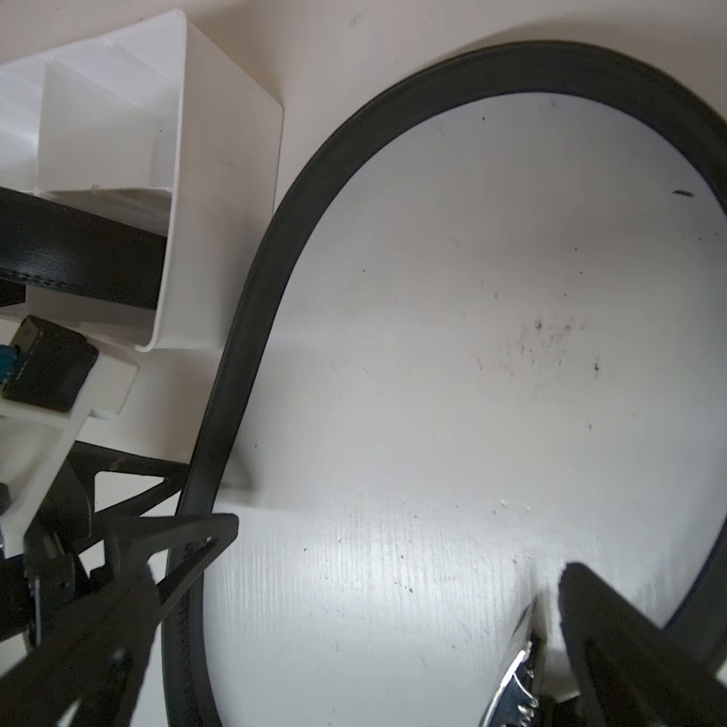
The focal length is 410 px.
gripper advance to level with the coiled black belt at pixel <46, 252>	13.0 cm
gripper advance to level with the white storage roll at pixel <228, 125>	19.8 cm
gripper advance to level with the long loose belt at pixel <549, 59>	16.6 cm
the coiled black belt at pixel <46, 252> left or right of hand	left
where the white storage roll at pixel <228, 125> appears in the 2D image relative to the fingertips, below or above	above
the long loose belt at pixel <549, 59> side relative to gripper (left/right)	right
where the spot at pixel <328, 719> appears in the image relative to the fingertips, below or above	below
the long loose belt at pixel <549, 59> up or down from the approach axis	up
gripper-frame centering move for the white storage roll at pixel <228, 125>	7.0 cm left, then 9.5 cm up
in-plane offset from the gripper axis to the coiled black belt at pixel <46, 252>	14.5 cm left, then 4.4 cm up
